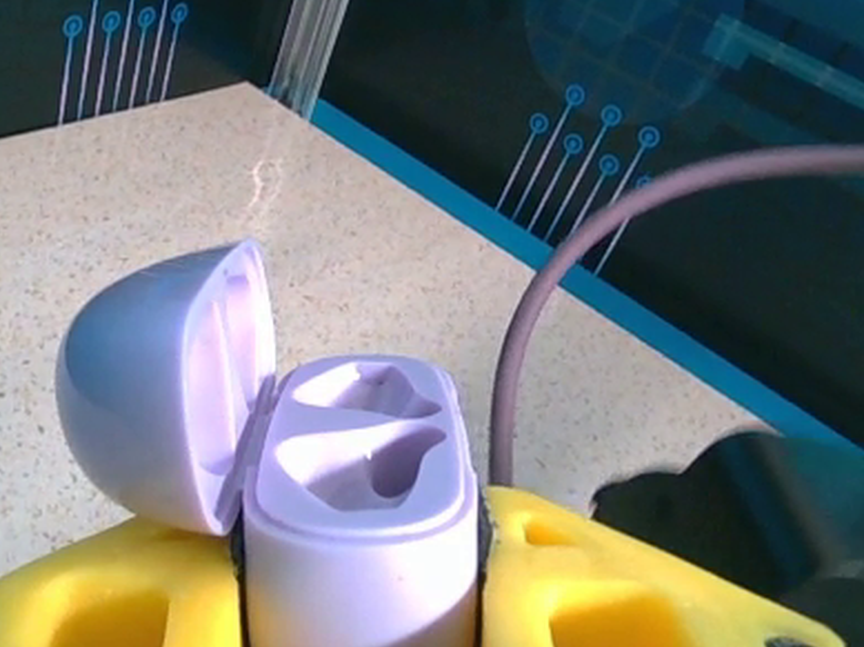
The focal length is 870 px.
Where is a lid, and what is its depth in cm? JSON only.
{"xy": [167, 356], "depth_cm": 6.9}
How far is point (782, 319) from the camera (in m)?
0.70
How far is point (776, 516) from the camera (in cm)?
16.5
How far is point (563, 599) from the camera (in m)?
0.07
